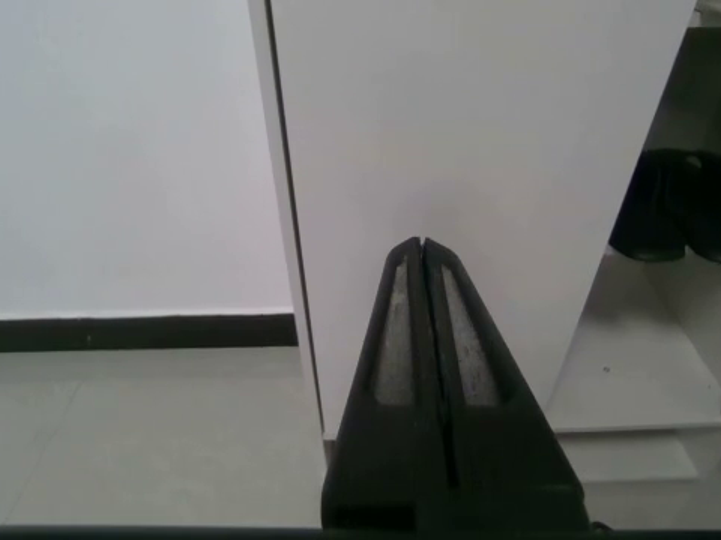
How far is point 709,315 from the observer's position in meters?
0.52

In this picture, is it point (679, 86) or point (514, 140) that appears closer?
point (514, 140)

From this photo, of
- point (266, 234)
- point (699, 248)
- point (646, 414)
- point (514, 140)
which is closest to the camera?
point (514, 140)

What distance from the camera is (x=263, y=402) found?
64.9 centimetres

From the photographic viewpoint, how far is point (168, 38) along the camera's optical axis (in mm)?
473

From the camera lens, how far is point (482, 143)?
0.28 meters

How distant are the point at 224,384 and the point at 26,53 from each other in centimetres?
43.2

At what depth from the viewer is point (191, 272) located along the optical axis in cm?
64.6

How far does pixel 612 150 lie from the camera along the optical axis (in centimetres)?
28.9

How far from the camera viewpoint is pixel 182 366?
27.42 inches

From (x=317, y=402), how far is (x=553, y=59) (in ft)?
1.04

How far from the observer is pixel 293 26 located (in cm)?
23.9

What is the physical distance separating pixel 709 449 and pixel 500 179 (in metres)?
0.46

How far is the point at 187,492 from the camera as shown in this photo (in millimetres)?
568

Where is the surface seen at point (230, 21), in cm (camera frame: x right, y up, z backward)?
(-12.0, 23.1, -46.4)

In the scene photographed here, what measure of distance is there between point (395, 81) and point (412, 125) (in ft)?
0.09

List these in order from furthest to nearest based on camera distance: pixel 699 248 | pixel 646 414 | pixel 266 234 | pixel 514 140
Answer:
pixel 266 234, pixel 646 414, pixel 699 248, pixel 514 140

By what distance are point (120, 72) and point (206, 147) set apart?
0.10 metres

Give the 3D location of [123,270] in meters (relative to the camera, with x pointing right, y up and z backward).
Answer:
(-0.305, -0.001, -0.646)

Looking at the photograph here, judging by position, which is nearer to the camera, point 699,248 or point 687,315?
point 699,248

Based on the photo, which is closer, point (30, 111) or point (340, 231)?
point (340, 231)

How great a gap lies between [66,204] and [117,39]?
0.21 metres

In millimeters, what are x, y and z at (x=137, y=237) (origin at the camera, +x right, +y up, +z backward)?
(-273, 39, -613)
